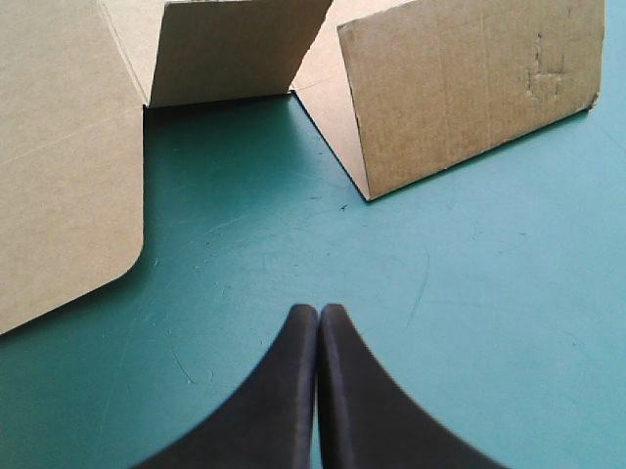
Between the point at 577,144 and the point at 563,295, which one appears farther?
the point at 577,144

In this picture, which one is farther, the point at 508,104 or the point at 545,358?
the point at 508,104

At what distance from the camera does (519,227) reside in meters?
0.280

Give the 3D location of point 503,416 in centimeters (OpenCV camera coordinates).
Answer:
(8.8, 9.4, 22.4)

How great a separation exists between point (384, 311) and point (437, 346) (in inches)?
1.20

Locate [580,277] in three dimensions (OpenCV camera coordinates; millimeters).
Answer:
(145, 36, 264)

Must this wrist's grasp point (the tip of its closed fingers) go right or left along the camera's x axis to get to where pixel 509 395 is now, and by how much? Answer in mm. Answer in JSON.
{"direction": "right", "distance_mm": 92}

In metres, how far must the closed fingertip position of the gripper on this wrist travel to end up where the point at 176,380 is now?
0.134

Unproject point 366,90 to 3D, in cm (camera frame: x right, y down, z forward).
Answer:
(2.9, -6.4, 25.5)

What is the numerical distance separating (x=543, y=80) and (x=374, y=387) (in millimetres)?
279

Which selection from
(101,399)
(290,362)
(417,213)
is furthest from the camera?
(417,213)

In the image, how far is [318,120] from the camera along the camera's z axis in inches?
12.61

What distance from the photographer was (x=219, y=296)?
0.827 feet

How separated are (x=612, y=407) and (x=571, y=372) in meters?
0.022

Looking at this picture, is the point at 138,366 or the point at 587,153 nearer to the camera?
the point at 138,366

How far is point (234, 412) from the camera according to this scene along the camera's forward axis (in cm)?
7.3

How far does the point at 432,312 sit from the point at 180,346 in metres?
0.128

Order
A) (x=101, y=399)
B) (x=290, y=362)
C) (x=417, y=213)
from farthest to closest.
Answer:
(x=417, y=213)
(x=101, y=399)
(x=290, y=362)

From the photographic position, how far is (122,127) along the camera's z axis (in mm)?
302

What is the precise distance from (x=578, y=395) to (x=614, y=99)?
0.704 ft

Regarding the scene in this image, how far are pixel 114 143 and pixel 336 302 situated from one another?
166 millimetres

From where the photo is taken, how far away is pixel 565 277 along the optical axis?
0.865 ft

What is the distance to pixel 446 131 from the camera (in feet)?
0.939

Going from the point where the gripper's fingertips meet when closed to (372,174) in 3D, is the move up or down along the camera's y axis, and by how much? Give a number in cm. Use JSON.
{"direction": "up", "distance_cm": 5.4}

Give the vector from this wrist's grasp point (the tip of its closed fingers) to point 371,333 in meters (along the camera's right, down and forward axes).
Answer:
(0.028, 0.029, 0.122)

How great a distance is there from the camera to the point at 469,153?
0.301m

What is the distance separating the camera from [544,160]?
30.7 centimetres
